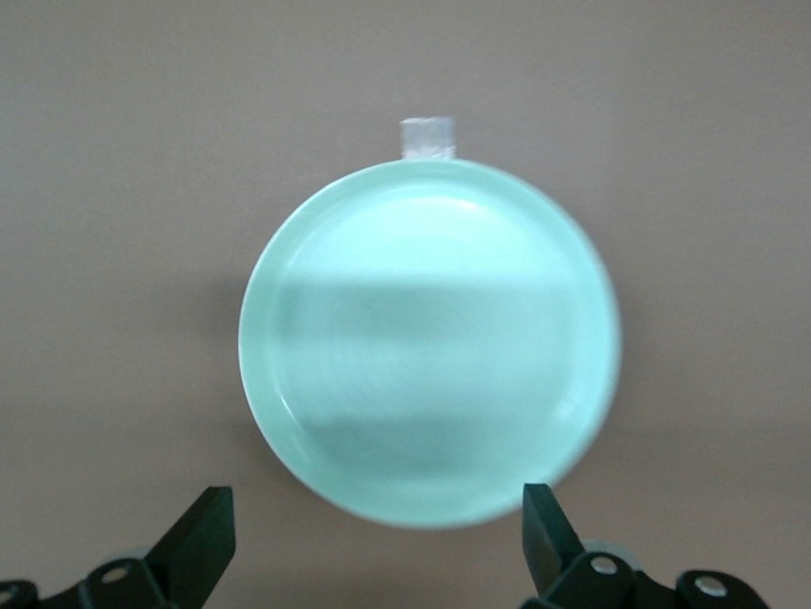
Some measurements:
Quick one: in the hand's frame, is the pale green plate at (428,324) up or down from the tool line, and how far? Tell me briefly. Go 4.7 centimetres up.
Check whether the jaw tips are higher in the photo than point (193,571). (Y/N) Y.
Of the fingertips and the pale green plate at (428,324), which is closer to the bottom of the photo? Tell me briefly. The fingertips are nearer the bottom of the photo than the pale green plate at (428,324).
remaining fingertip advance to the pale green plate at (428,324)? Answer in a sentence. The forward distance from the fingertips along the gripper's axis to the pale green plate at (428,324) is 9.4 centimetres.
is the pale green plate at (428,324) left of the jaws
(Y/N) N.
